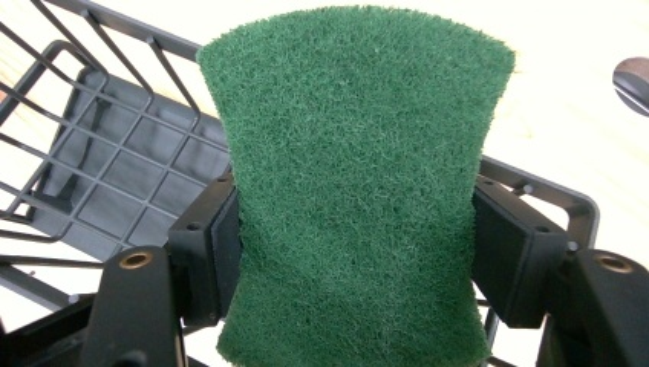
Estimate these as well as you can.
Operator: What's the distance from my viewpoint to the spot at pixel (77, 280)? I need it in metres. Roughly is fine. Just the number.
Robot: 0.19
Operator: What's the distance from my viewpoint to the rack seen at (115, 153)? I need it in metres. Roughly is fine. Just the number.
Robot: 0.16
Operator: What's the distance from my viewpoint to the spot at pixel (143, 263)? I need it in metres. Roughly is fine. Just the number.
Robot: 0.06
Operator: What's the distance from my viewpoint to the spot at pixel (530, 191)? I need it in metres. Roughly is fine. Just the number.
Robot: 0.10
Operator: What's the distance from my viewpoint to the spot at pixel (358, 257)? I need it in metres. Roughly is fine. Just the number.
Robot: 0.08
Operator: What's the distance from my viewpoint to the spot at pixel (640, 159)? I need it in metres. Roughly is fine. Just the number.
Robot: 0.22
